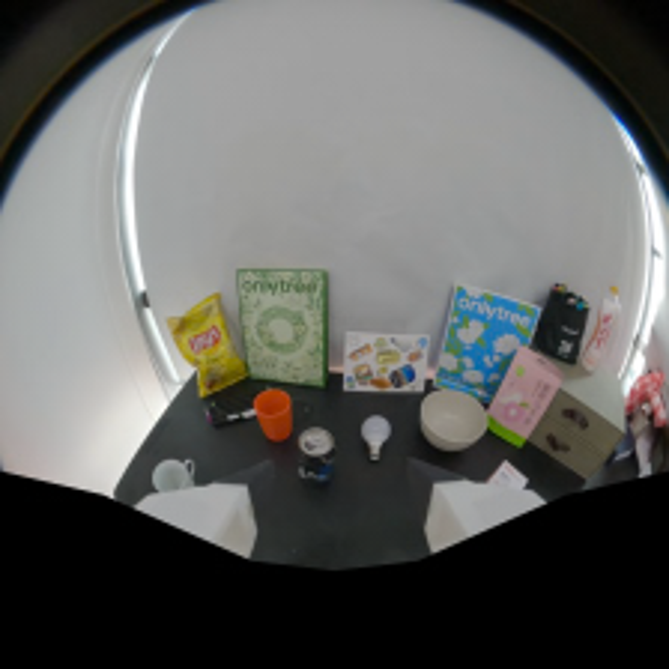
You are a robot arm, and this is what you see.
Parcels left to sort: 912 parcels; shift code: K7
1. Pick the nearer of the dark tabletop near [195, 434] and the can near [315, 455].
the can
2. Depth estimate for the dark bench near [359, 509], please.
15.0 in
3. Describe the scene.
A dark table stands against a pale wall, with bright light strips on both sides. On it are various household items, including a bag of chips, boxes, a bowl, a mug, a can and a light bulb. Two pale gripper parts show at the bottom of the view.
4. So how far away from us is the white wall near [374, 165] in this picture?
16.4 in
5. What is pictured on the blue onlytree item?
White flowers with green leaves
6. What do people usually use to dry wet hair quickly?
A hair dryer
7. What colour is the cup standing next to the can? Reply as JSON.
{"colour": "orange"}
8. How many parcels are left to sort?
912 parcels
